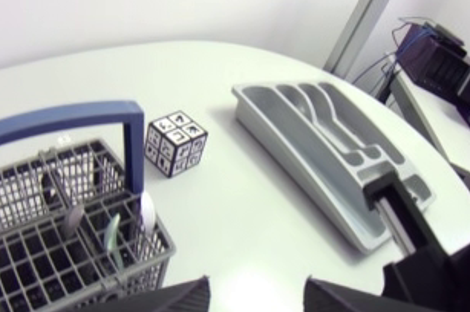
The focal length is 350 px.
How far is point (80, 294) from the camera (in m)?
0.21
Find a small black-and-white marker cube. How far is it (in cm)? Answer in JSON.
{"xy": [176, 143], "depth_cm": 43.7}
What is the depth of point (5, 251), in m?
0.21
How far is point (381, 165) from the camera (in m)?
0.63
